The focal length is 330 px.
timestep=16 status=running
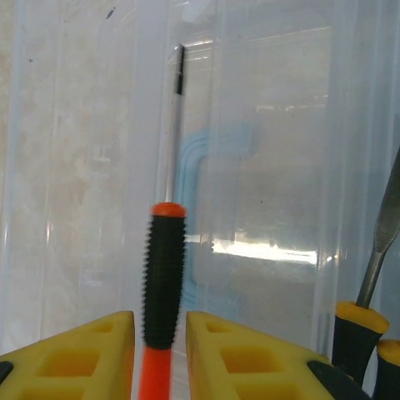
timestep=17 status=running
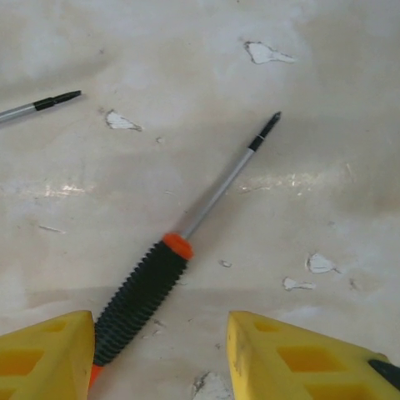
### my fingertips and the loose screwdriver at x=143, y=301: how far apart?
about 13 millimetres

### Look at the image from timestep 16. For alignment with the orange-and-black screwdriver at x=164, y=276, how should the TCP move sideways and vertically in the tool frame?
right: 1 millimetre, then up: 4 millimetres

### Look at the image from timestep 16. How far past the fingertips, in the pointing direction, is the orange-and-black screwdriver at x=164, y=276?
about 18 millimetres

